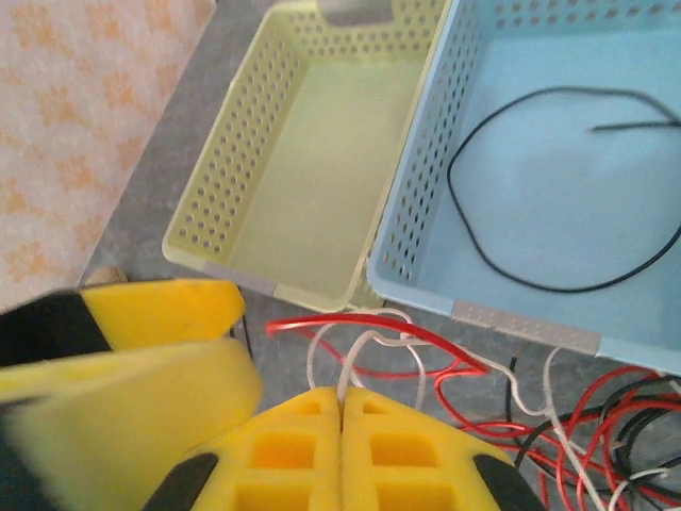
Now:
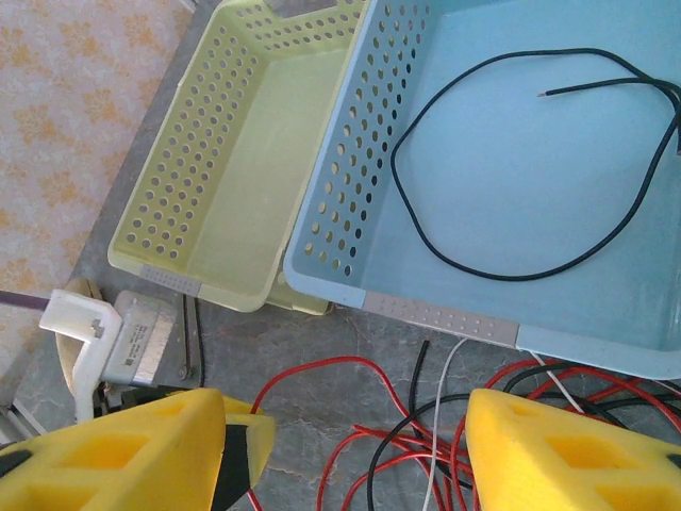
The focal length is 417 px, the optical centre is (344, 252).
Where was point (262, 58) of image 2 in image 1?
[303, 62]
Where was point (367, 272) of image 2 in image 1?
[421, 278]
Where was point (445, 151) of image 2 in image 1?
[495, 171]
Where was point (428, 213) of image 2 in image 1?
[480, 227]
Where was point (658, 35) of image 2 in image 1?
out of view
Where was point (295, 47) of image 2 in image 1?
[339, 55]
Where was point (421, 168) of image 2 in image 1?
[473, 185]
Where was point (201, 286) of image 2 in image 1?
[277, 286]
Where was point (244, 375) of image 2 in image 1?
[295, 367]
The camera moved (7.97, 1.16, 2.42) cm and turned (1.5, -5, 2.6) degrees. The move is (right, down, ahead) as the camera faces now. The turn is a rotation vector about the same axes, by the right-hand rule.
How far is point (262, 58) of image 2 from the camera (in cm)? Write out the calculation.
Match in image 1: (303, 62)
Lens distortion: small
Corrected for the turn = (303, 62) rotated by (-1.5, 5, -2.6) degrees = (332, 77)
Disparity in x = 332 - 262 = 70 px
Pixels from centre = 332 - 344 = -12 px
Depth = (focal length · move right - pixels from centre · move ahead) / disparity = (417 · 7.97 - (-12) · 2.42) / 70 = (3323.49 - (-29.04)) / 70 = 3352.53 / 70 = 47.9 cm
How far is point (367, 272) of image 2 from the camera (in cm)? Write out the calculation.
Match in image 1: (421, 278)
Lens distortion: small
Corrected for the turn = (421, 278) rotated by (-1.5, 5, -2.6) degrees = (461, 285)
Disparity in x = 461 - 367 = 94 px
Pixels from centre = 461 - 344 = 117 px
Depth = (focal length · move right - pixels from centre · move ahead) / disparity = (417 · 7.97 - 117 · 2.42) / 94 = (3323.49 - 283.14) / 94 = 3040.35 / 94 = 32.3 cm
